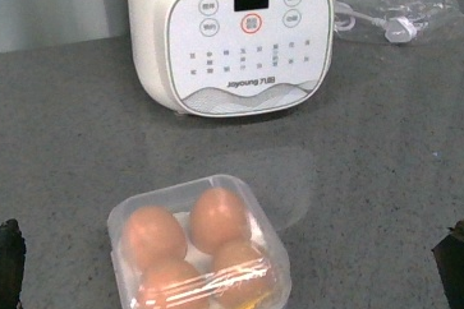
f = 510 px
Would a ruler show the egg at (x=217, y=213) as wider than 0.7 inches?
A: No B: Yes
B

